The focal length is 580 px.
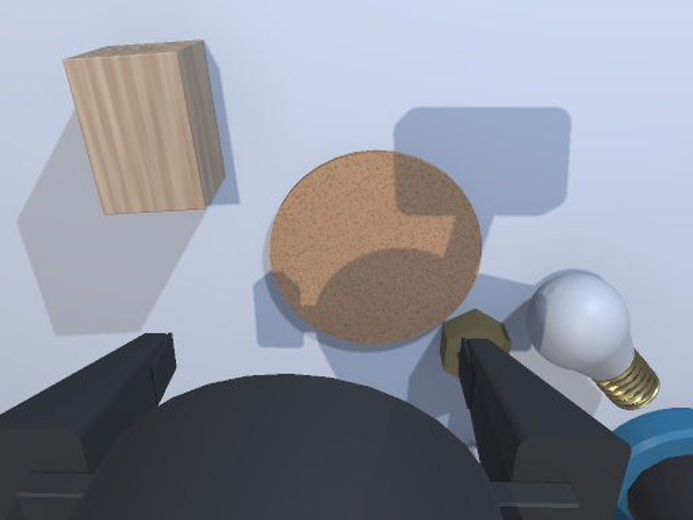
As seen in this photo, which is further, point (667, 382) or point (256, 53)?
point (667, 382)

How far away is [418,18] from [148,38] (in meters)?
0.11

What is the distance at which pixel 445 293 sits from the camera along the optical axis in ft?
0.96

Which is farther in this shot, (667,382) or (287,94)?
(667,382)

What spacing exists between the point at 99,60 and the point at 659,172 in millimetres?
242

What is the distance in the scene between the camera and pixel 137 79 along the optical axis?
210 millimetres

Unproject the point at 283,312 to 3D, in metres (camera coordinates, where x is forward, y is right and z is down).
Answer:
(0.303, -0.033, 0.027)

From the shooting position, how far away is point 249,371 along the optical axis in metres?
0.32

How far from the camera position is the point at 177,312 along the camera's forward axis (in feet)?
1.00

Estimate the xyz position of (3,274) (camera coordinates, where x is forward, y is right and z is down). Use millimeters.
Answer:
(295, -174, 7)

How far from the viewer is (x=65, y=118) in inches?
10.22

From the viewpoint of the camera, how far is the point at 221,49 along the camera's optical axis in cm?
24.6

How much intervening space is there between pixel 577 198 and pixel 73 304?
0.26 meters

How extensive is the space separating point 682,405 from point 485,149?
0.19 metres

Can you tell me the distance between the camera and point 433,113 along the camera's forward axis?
0.842 ft

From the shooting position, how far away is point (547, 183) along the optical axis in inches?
10.65

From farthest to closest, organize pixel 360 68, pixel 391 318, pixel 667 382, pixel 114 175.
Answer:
1. pixel 667 382
2. pixel 391 318
3. pixel 360 68
4. pixel 114 175

